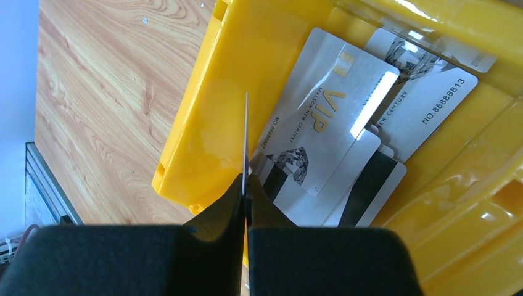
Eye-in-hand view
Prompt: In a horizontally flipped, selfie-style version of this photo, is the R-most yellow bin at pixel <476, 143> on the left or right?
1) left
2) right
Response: 1) left

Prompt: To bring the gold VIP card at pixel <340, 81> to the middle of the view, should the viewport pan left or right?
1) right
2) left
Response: 1) right

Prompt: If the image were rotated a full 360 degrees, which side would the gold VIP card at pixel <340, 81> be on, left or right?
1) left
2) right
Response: 2) right

